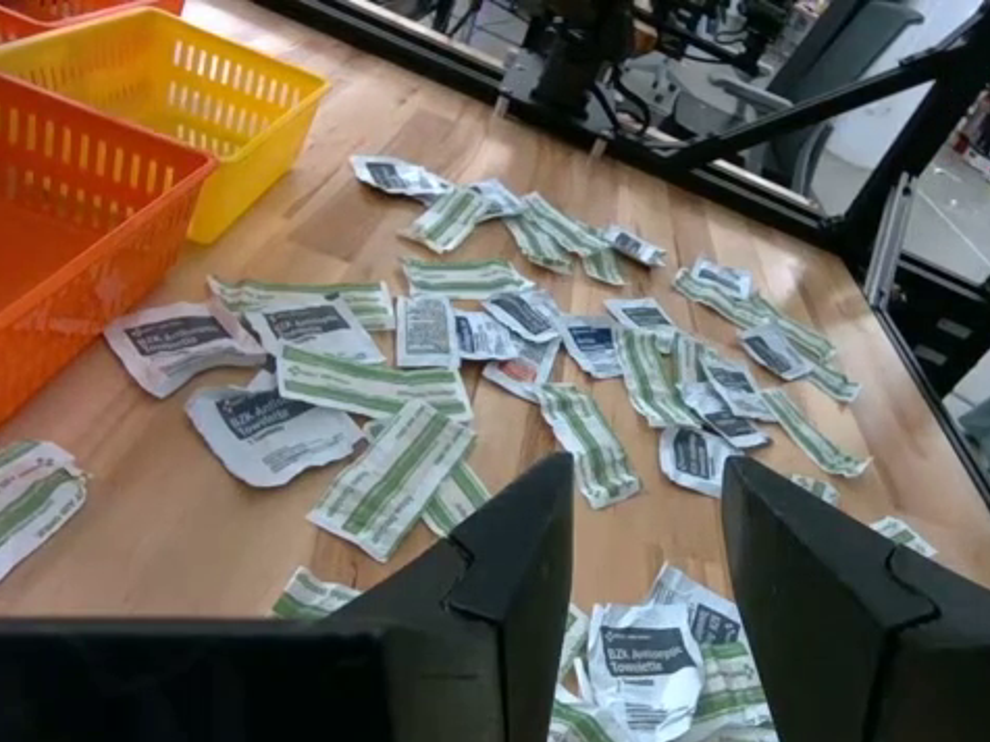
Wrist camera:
Q1. need to line up on the orange basket at (57, 188), how much each way
(Unit: mm)
A1. Left: 259mm and up: 34mm

Q2. need to line up on the green-striped adhesive bandage packet at (371, 506), how much each way
(Unit: mm)
A2. Left: 99mm and down: 84mm

Q3. Please estimate how far the orange basket at (57, 188) lies ahead of the gripper tips along its pointing axis. (Unit: mm)
A3. Around 224mm

Q4. fingertips to the green-striped adhesive bandage packet at (371, 506), forward component along the approach axis only in mm?
A4. Around 139mm

